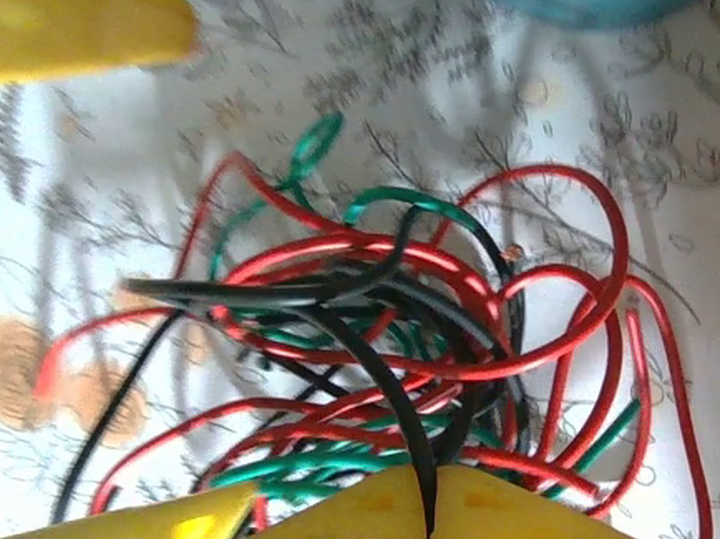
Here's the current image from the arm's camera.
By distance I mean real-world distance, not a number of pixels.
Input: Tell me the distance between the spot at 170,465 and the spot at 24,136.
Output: 12.7 centimeters
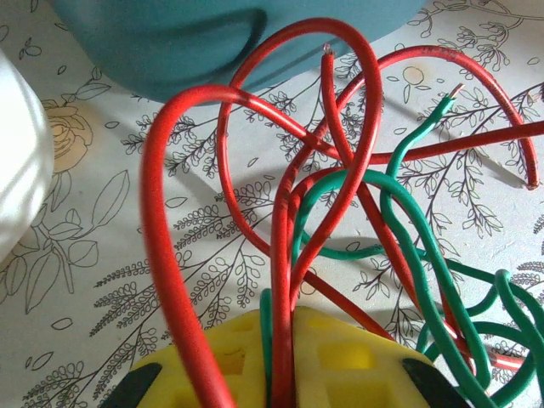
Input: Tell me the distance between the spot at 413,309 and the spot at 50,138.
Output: 12.4 centimeters
